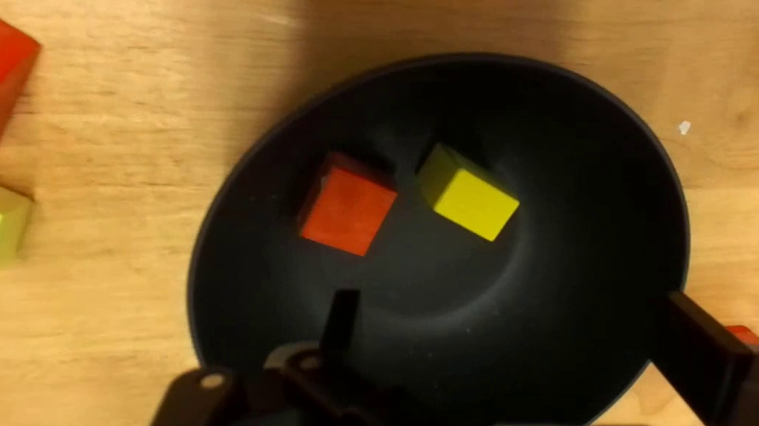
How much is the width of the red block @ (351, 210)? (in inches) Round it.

Around 1 inch.

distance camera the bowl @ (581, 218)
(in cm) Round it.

Around 22 centimeters.

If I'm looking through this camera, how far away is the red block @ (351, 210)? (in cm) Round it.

Around 20 centimeters.

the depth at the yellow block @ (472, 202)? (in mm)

Around 193 millimeters.

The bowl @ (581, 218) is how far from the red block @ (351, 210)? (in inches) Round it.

Around 4 inches.

